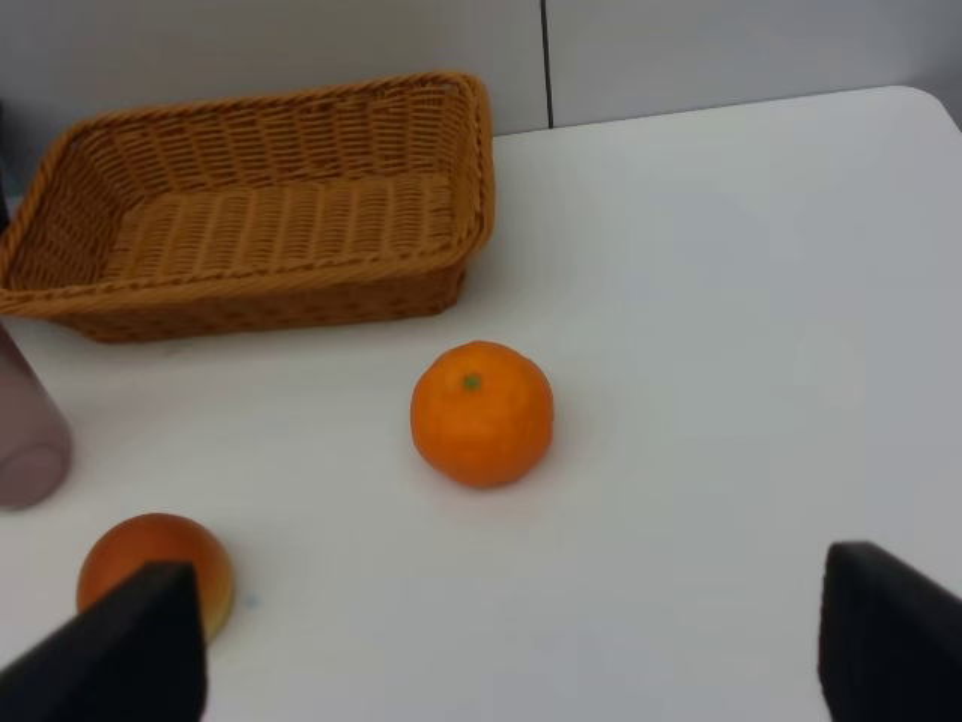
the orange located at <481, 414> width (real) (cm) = 6.9
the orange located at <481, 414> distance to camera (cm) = 42.3
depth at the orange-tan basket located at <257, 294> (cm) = 49.4
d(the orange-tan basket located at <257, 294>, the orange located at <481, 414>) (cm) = 15.4
